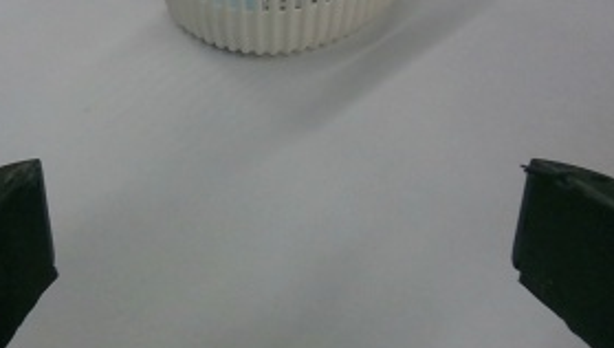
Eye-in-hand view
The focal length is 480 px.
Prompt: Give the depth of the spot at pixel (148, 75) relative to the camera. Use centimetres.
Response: 24.4cm

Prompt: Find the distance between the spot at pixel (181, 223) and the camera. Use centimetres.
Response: 19.4cm

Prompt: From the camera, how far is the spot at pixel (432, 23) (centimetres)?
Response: 28.0cm

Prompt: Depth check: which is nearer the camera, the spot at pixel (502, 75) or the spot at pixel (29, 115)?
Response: the spot at pixel (29, 115)

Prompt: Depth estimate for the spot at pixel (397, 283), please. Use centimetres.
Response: 18.6cm

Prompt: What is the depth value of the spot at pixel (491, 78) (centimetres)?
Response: 25.4cm

